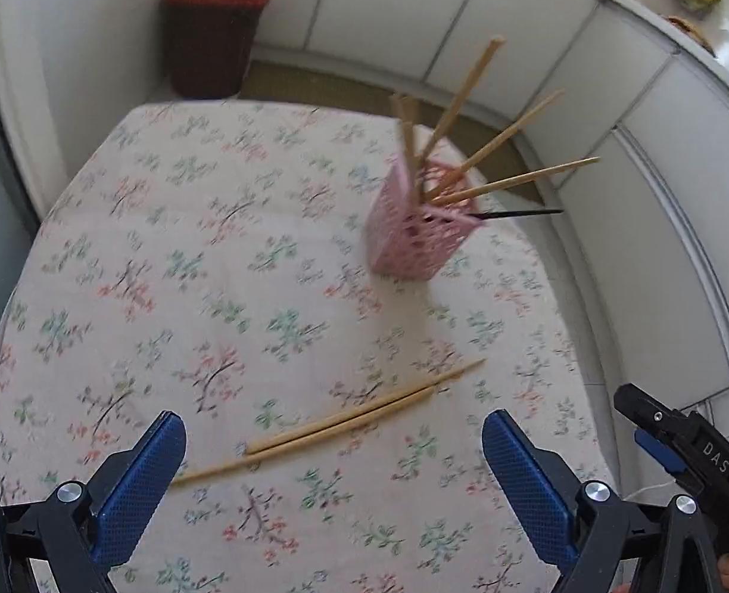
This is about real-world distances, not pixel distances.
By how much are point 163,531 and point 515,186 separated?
48.62 inches

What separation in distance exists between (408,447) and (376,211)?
0.755 feet

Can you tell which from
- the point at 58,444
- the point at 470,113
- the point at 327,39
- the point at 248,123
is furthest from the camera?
the point at 470,113

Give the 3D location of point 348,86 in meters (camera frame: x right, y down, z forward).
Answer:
(-0.042, -0.687, 1.061)

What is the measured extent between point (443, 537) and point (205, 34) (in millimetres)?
1005

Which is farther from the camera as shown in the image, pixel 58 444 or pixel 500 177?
pixel 500 177

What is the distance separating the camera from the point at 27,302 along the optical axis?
0.219 metres

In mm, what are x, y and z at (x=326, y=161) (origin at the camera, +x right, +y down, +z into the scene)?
(-43, -162, 420)

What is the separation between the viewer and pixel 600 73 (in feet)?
2.627

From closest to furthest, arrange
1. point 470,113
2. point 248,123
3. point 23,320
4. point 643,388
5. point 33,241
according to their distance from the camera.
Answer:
point 23,320 → point 33,241 → point 248,123 → point 643,388 → point 470,113

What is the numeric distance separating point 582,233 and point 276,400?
3.279ft

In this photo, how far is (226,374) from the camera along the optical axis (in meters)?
0.265

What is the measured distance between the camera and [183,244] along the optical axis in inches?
12.07

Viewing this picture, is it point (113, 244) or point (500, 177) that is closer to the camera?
point (113, 244)

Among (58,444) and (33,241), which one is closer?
(58,444)

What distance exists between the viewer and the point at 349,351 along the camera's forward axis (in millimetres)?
313

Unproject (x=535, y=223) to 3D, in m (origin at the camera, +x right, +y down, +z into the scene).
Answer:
(0.534, -0.229, 1.040)

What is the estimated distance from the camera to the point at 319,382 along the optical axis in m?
0.290

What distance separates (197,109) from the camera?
0.400m

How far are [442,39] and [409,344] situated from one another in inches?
42.61

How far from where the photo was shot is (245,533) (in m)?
0.210

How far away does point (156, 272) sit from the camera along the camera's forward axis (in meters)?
0.284
